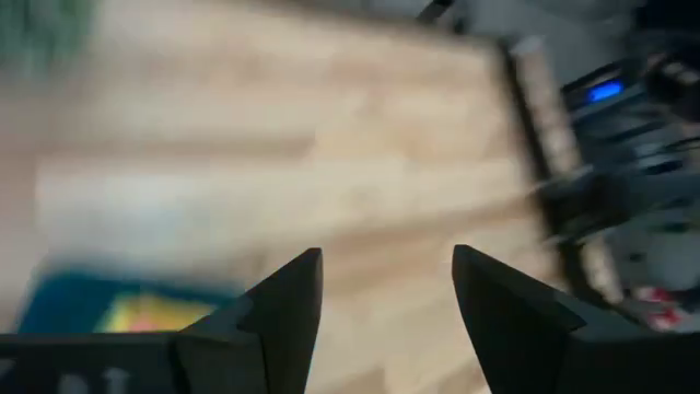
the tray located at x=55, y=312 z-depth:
28 cm
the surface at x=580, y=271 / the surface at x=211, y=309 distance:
64 cm
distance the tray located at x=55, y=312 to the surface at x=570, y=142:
91 cm
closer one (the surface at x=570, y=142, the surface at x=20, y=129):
The surface at x=20, y=129
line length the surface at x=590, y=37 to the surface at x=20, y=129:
375 cm
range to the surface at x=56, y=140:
31 cm
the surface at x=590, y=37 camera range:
296 cm
